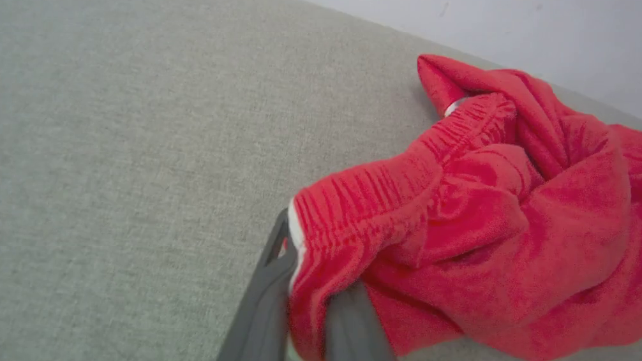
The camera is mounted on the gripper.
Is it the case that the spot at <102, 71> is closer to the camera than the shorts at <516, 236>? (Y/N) N
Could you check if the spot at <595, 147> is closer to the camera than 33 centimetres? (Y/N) Y
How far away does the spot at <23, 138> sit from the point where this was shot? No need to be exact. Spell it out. fourteen centimetres
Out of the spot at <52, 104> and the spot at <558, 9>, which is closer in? the spot at <52, 104>
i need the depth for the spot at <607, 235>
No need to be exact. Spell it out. thirteen centimetres
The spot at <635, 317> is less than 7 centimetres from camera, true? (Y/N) N
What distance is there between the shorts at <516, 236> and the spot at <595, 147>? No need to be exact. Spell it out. nine centimetres
